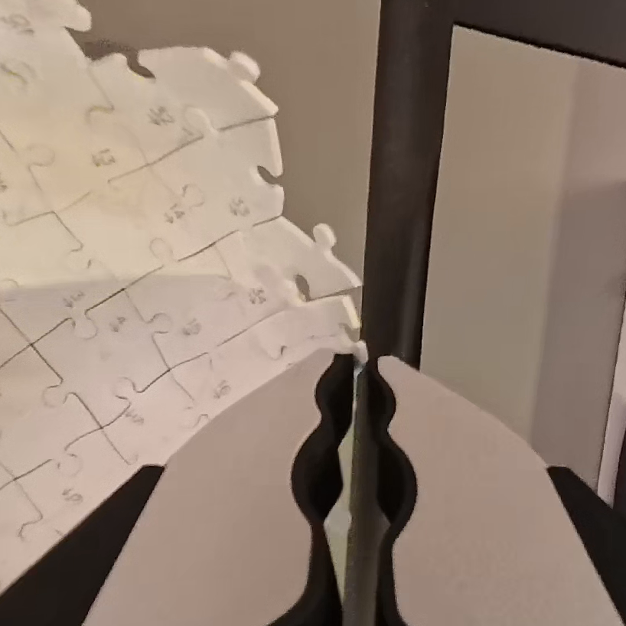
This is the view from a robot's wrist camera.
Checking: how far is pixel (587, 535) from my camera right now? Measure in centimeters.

It's 7.6 centimeters away.

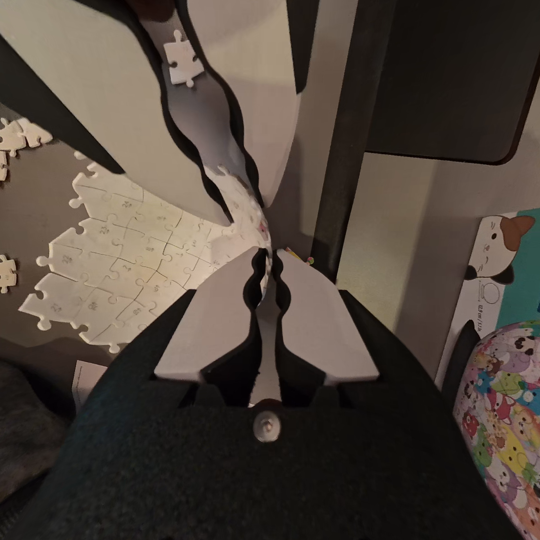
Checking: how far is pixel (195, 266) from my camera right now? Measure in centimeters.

It's 18.6 centimeters away.

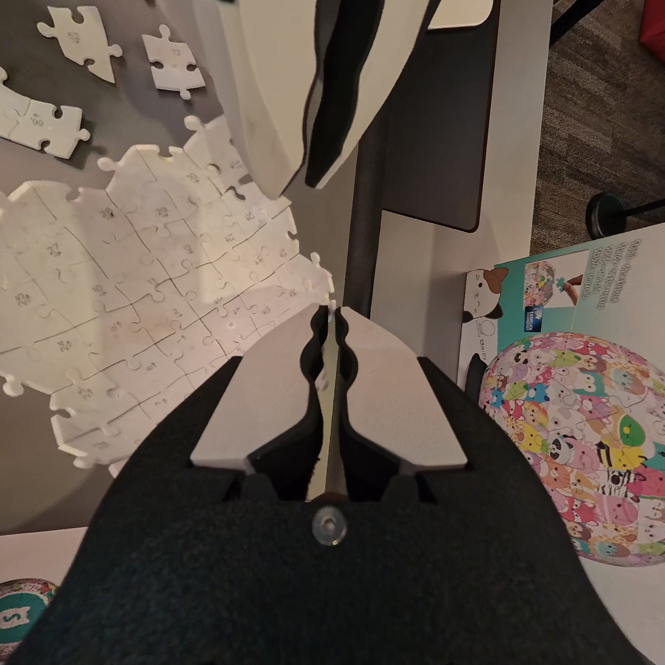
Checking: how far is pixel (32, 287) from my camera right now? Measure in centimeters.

It's 10.8 centimeters away.

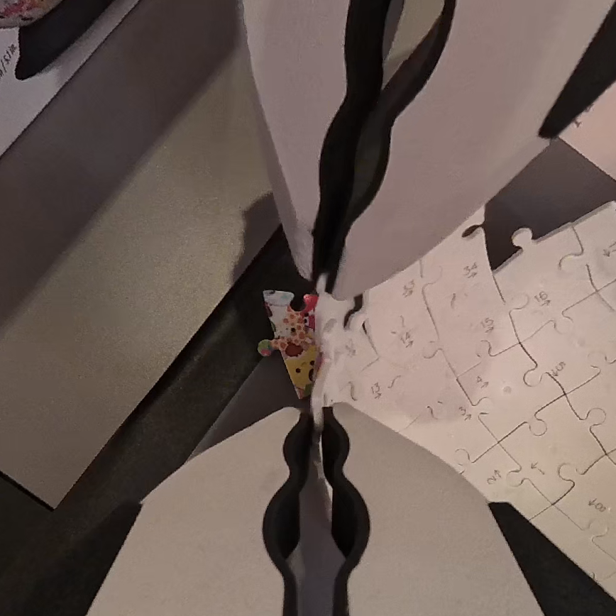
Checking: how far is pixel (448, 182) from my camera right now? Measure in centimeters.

It's 11.5 centimeters away.

